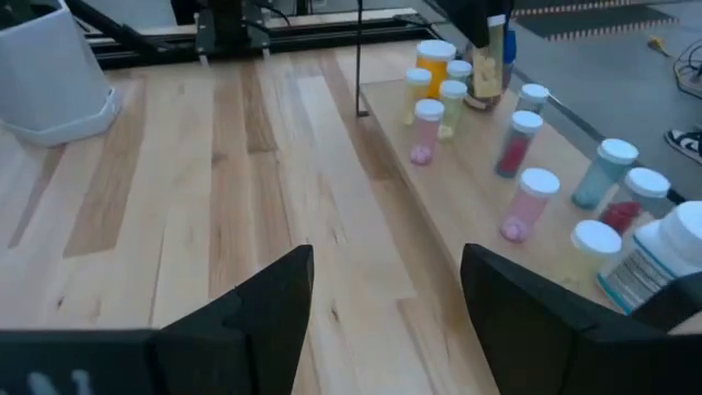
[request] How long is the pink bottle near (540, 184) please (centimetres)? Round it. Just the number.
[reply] 6
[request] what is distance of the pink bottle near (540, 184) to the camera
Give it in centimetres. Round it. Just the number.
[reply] 25
